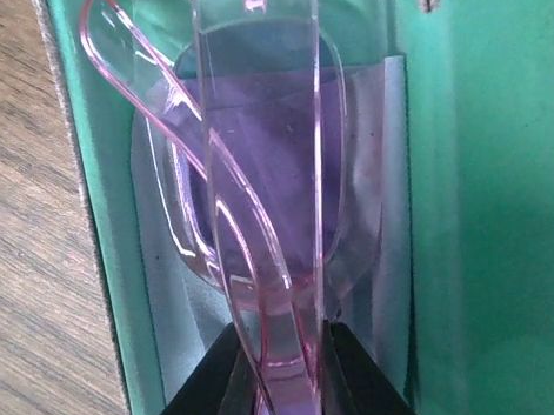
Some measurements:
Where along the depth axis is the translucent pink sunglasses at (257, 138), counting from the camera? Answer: Approx. 8.5 cm.
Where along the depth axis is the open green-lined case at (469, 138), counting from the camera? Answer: Approx. 9.2 cm.
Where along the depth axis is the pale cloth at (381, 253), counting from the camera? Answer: Approx. 9.4 cm.
